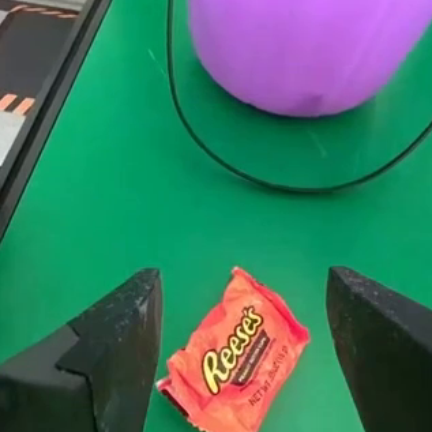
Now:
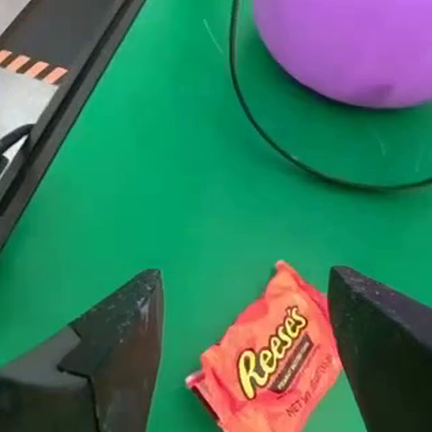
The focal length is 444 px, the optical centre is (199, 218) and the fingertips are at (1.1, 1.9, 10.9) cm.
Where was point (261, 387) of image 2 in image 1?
[224, 382]
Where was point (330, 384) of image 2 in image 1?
[287, 374]
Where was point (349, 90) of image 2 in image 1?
[284, 103]
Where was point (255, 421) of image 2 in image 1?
[221, 413]
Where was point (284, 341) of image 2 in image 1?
[242, 339]
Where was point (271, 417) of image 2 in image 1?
[236, 408]
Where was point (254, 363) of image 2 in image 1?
[216, 361]
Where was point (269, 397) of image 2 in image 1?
[232, 390]
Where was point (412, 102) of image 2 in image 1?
[343, 108]
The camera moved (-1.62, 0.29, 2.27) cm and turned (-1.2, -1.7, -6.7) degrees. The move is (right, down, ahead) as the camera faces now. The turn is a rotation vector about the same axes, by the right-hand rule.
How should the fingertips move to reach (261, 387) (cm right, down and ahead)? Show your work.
Same point in image 1: (224, 382)
Lens distortion: small
With the camera's turn undone = (224, 382) rotated by (1.2, 1.7, 6.7) degrees = (218, 374)
Shift in x = 218 − 261 = -43 px
Pixels from centre = 218 − 199 = 19 px
Depth = (focal length × move right − pixels from centre × move ahead) ÷ shift = (444 × (-1.62) − 19 × 2.27) ÷ (-43) = (-719.28 − 43.13) ÷ (-43) = -762.41 ÷ (-43) = 17.7 cm
Right of the camera = (x − centre x) × depth ÷ focal length = (261 − 199) × 17.7 ÷ 444 = 2.5 cm
Down from the camera = (y − centre y) × depth ÷ focal length = (387 − 218) × 17.7 ÷ 444 = 6.7 cm
Offset = (right, down, depth) − fingertips = (2.5, 6.7, 17.7) − (1.1, 1.9, 10.9) = (1.4, 4.8, 6.8) cm
Between the fingers? no
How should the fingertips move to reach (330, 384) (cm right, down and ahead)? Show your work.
Same point in image 1: (287, 374)
Lens distortion: small
With the camera's turn undone = (287, 374) rotated by (1.2, 1.7, 6.7) degrees = (282, 374)
Shift in x = 282 − 330 = -48 px
Pixels from centre = 282 − 199 = 83 px
Depth = (focal length × move right − pixels from centre × move ahead) ÷ shift = (444 × (-1.62) − 83 × 2.27) ÷ (-48) = (-719.28 − 188.41) ÷ (-48) = -907.69 ÷ (-48) = 18.9 cm
Right of the camera = (x − centre x) × depth ÷ focal length = (330 − 199) × 18.9 ÷ 444 = 5.6 cm
Down from the camera = (y − centre y) × depth ÷ focal length = (384 − 218) × 18.9 ÷ 444 = 7.1 cm
Offset = (right, down, depth) − fingertips = (5.6, 7.1, 18.9) − (1.1, 1.9, 10.9) = (4.5, 5.2, 8.0) cm
Between the fingers? no
